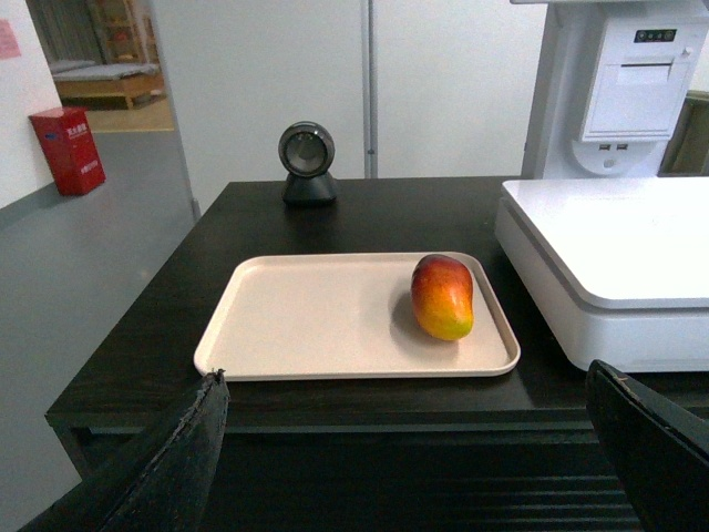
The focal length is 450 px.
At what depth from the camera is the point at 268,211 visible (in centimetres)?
74.5

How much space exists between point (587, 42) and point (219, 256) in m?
0.55

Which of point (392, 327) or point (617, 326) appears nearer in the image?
point (617, 326)

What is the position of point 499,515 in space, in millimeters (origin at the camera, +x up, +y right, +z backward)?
(-227, 127, -417)

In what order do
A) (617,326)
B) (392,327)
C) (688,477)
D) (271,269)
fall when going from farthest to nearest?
(271,269) > (392,327) > (617,326) > (688,477)

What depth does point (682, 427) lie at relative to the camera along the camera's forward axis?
0.250 feet

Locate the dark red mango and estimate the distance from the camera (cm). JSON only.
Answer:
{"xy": [443, 296], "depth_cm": 41.9}

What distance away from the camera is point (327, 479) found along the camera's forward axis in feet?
1.29

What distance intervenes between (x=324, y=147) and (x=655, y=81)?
466mm

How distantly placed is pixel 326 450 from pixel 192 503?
32.7cm

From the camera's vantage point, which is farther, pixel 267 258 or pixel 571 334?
pixel 267 258

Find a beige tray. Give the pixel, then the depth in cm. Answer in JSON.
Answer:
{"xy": [321, 317], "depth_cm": 48.2}

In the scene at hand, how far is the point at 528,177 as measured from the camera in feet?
2.31

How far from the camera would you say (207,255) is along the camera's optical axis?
0.62 metres

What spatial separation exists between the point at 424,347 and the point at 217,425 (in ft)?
1.18

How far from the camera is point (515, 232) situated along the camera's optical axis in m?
0.52

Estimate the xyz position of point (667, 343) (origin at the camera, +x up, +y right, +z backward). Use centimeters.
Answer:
(-5.5, 24.6, -36.0)

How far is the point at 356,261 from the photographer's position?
0.58m

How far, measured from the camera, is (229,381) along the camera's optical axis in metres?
0.39

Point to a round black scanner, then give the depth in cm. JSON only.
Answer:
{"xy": [307, 162], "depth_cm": 73.8}
